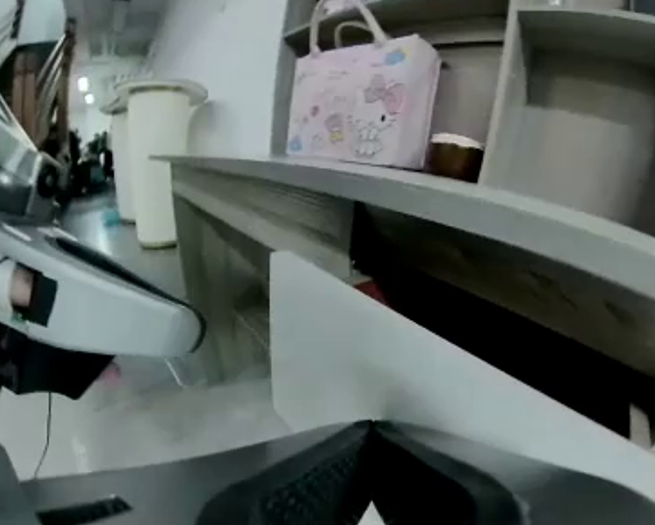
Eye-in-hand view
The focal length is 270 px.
What is the distance between the camera and the pink bag at (359,96)? Reply in plain English.
In this image, the depth of the pink bag at (359,96) is roughly 51.8 centimeters.

For this image, determine the depth of the point at (214,439). Reply in plain English.
The point at (214,439) sits 68.8 centimeters from the camera.

I need to know which is nearer the camera, the point at (540,267) or the point at (167,395). Reply in plain English.
From the camera's viewpoint, the closer of the point at (540,267) and the point at (167,395) is the point at (540,267).

